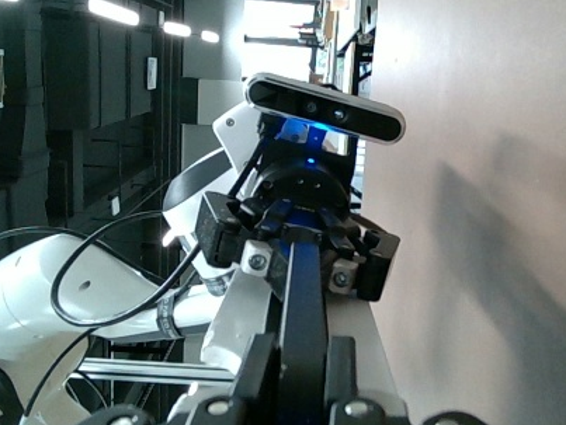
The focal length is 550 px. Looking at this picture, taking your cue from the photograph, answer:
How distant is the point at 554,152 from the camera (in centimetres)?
31.2

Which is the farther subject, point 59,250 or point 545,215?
point 59,250

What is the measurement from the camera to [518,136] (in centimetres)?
36.9

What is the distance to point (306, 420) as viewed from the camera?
13.4 centimetres

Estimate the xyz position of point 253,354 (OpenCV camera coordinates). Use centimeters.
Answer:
(-0.7, 3.8, 15.1)

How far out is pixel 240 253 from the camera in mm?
279

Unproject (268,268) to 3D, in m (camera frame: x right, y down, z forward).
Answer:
(-0.006, 0.026, 0.263)

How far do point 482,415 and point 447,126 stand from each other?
11.51 inches

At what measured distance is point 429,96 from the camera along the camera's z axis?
26.21 inches

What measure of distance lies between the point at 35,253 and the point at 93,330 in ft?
0.358

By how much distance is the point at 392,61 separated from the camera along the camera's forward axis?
1.014m

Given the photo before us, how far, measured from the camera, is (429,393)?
0.596 meters

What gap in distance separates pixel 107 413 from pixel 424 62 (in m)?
0.674

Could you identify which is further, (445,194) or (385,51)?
(385,51)

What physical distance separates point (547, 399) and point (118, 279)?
0.439m

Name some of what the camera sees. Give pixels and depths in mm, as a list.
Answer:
- handle (304, 281): 206 mm

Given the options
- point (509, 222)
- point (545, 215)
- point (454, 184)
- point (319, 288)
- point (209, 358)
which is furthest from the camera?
point (454, 184)

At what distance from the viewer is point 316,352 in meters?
0.152
